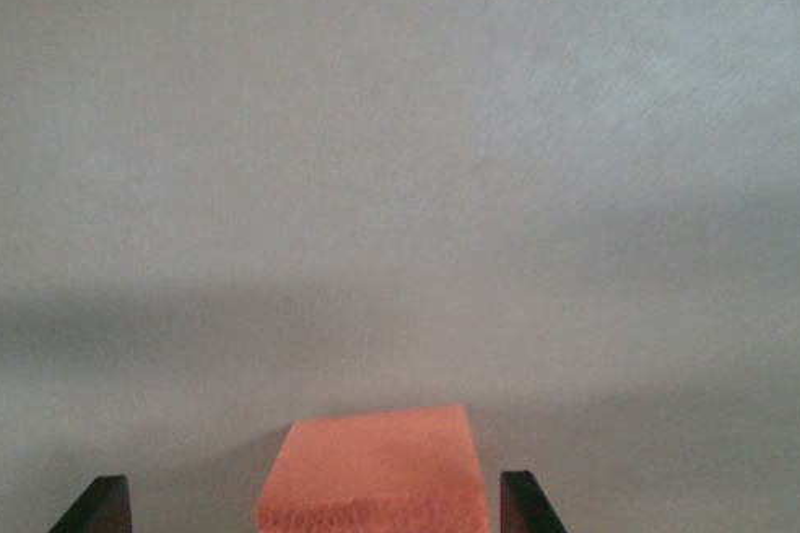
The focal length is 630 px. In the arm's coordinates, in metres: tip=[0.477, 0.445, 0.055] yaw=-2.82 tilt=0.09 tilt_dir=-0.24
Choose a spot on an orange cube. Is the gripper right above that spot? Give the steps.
Orange cube: at (374, 525)
Going straight down, the gripper lands at: (320, 471)
Offset right in the image ≈ 0.015 m
Offset up in the image ≈ -0.009 m
Image right, in the arm's axes = (cos(yaw), sin(yaw)) = (cos(-2.82), sin(-2.82)) = (-0.949, -0.316)
Image up, in the arm's axes = (-sin(yaw), cos(yaw)) = (0.316, -0.949)
Move = offset right × image right + offset up × image up = 0.015 × (-0.949, -0.316) + (-0.009) × (0.316, -0.949) = (-0.017, 0.004) m
Goal = tip + move = (0.477, 0.445) + (-0.017, 0.004) = (0.460, 0.449) m
Distance to move = √((-0.017)² + 0.004²) = 0.017 m
Lined up (within 0.02 m)? 0.017 < 0.02, so yes
